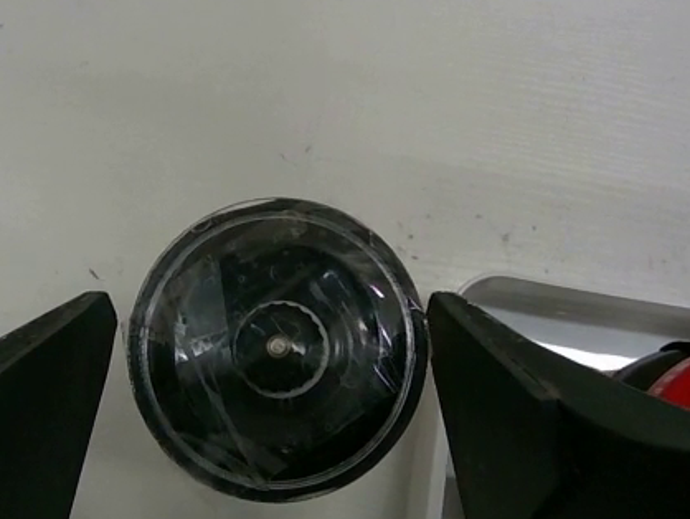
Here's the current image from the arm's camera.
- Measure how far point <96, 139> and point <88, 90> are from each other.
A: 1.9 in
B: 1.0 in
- B: 1.0 in
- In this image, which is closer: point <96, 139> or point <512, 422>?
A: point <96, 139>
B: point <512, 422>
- B: point <512, 422>
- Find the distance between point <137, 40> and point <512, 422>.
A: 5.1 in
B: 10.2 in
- B: 10.2 in
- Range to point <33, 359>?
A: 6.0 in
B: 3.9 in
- B: 3.9 in
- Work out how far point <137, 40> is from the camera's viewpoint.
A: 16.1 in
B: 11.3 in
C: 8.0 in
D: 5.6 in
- B: 11.3 in
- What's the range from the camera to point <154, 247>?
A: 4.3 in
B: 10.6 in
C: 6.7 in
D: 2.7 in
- B: 10.6 in
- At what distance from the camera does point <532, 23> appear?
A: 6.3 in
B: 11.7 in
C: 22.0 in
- B: 11.7 in
